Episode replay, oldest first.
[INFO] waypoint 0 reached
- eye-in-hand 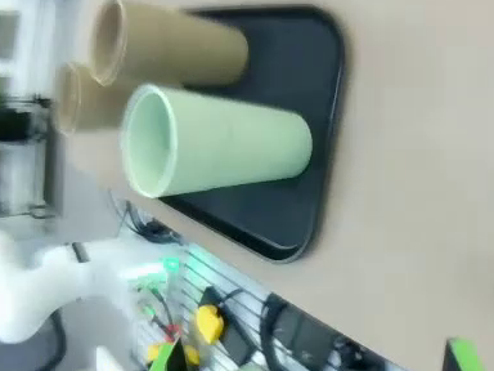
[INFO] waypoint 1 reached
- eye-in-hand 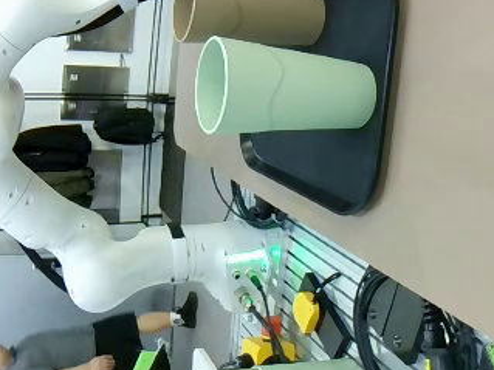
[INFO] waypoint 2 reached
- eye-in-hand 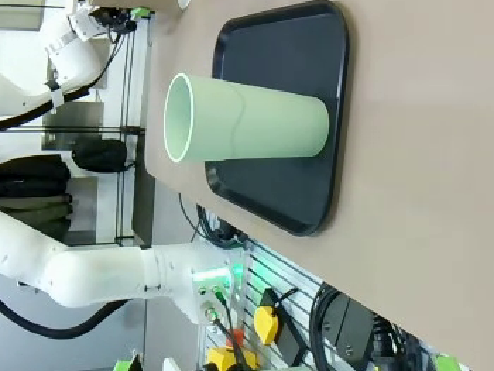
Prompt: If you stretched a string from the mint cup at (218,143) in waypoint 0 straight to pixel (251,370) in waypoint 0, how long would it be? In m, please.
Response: 0.513

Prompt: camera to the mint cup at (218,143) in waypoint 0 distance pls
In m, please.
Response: 0.363

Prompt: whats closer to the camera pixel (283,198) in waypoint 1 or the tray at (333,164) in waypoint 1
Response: tray at (333,164) in waypoint 1

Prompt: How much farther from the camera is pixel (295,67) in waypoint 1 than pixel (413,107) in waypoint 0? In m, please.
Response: 0.126

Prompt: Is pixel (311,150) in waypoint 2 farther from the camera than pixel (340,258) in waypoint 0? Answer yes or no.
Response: Yes.

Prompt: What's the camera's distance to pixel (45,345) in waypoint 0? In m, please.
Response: 4.349

